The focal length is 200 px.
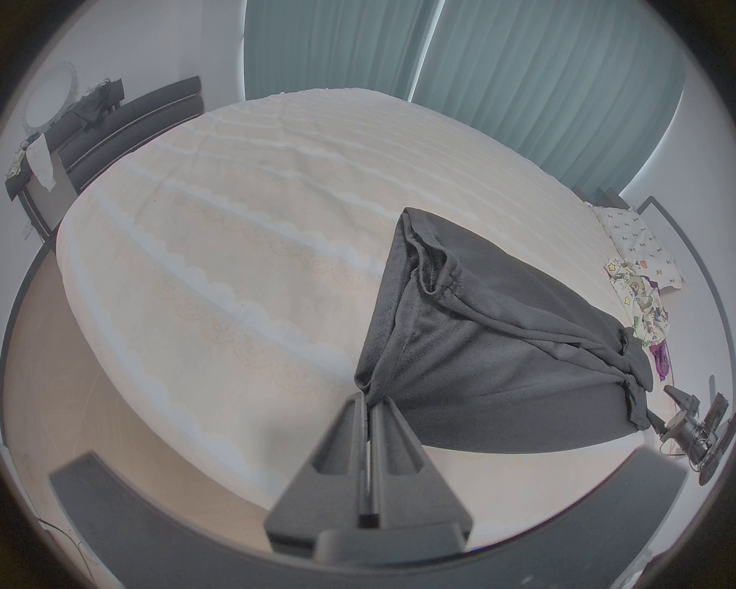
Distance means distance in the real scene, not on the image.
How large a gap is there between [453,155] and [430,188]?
22.8 cm

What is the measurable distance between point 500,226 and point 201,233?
0.35 meters

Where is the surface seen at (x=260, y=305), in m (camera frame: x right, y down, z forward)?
(-0.070, 0.007, 0.121)

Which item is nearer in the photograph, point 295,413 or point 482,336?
point 295,413

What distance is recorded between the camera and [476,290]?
147 millimetres

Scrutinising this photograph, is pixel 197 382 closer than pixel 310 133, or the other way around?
pixel 197 382

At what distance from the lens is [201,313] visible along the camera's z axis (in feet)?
0.35

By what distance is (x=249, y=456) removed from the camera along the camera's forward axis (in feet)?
0.24

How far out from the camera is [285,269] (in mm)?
138

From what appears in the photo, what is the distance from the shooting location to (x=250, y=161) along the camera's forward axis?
20.7 cm

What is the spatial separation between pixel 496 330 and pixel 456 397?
0.214 feet

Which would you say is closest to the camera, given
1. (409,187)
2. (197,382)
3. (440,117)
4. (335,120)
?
(197,382)

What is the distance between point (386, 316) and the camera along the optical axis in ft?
0.42

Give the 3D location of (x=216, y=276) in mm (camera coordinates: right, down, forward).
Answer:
(-110, -13, 123)

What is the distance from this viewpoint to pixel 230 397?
0.09 m

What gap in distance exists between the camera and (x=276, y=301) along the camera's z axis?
124mm

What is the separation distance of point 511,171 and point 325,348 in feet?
2.31

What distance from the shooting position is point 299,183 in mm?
196

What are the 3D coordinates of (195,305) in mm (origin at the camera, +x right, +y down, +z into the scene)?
(-116, 7, 108)

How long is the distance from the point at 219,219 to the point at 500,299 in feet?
0.85

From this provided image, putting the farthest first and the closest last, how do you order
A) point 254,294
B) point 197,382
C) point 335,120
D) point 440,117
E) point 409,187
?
point 440,117 → point 335,120 → point 409,187 → point 254,294 → point 197,382

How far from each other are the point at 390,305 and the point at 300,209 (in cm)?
12.4

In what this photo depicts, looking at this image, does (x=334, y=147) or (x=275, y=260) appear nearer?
(x=275, y=260)
